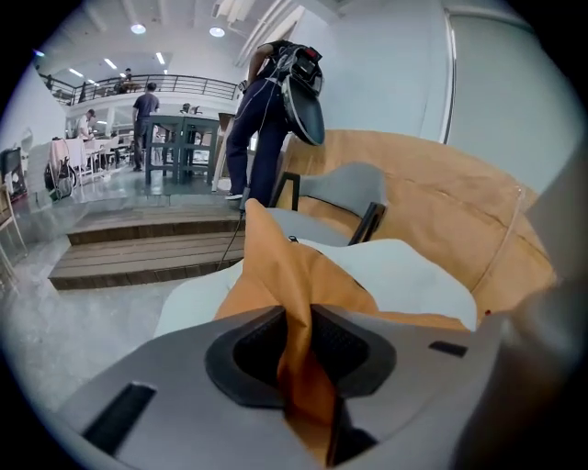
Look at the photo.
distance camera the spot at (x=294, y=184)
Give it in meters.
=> In this image, the depth of the spot at (x=294, y=184) is roughly 0.729 m.
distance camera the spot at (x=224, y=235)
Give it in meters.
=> In this image, the depth of the spot at (x=224, y=235) is roughly 0.961 m.
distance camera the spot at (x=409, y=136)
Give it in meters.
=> In this image, the depth of the spot at (x=409, y=136) is roughly 0.479 m.
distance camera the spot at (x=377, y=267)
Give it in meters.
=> In this image, the depth of the spot at (x=377, y=267) is roughly 0.268 m.
